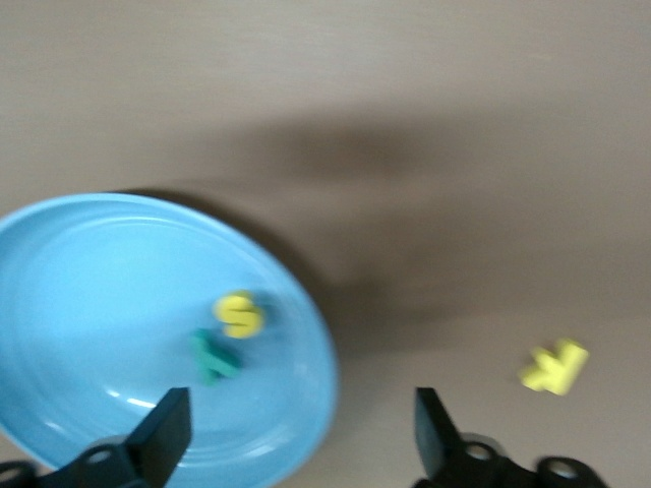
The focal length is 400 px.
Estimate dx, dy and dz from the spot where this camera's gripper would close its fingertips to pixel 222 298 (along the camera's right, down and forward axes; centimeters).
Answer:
(-4.6, -3.6, 4.3)

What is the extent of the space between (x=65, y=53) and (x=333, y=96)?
0.391 ft

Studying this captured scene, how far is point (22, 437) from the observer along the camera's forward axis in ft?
0.741

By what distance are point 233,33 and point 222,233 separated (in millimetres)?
87

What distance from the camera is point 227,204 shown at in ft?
0.642

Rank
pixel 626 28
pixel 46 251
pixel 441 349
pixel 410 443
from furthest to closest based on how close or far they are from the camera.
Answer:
pixel 410 443
pixel 441 349
pixel 46 251
pixel 626 28

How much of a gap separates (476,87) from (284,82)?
8.5cm

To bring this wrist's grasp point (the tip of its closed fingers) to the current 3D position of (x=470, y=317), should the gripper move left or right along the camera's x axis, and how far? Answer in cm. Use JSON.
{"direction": "right", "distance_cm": 8.9}

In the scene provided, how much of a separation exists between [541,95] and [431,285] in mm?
103

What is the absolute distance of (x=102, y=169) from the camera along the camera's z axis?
191 millimetres

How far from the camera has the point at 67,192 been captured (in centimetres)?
19.6

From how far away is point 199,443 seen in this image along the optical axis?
24.5 centimetres

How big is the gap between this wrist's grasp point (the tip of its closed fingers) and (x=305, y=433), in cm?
7.1

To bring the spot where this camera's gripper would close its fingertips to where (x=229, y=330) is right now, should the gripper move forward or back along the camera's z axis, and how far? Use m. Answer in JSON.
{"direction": "forward", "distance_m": 0.044}

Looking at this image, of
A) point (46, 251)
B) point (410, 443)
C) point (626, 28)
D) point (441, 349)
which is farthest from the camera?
point (410, 443)

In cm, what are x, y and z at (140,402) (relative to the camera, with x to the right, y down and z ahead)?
(-11.3, 9.3, 23.6)

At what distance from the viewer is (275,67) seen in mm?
172

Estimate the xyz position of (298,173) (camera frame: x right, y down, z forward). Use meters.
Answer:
(-0.014, -0.036, 0.189)

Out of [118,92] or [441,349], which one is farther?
[441,349]

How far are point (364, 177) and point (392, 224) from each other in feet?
0.091

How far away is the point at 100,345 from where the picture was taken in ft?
0.727

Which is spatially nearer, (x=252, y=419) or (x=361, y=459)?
(x=252, y=419)

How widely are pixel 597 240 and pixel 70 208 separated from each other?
0.255 m

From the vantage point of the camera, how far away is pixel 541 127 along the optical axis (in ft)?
0.588

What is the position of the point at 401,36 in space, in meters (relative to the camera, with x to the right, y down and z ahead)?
(0.031, -0.090, 0.167)

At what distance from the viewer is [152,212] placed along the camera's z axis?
0.596 ft

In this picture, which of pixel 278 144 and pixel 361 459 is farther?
pixel 361 459
